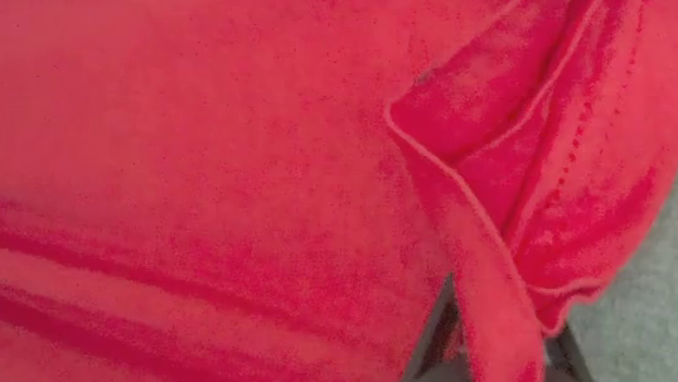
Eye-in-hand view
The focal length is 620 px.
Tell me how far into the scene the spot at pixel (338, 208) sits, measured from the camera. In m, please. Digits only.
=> 0.116
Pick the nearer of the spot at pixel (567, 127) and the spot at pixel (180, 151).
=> spot at pixel (567, 127)
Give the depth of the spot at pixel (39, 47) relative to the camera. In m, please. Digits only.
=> 0.149
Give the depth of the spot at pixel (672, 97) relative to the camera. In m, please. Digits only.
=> 0.091
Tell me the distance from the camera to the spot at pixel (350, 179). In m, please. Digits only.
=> 0.115
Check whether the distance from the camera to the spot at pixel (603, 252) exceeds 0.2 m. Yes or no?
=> no
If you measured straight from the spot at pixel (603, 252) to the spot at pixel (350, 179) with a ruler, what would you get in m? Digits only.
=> 0.047
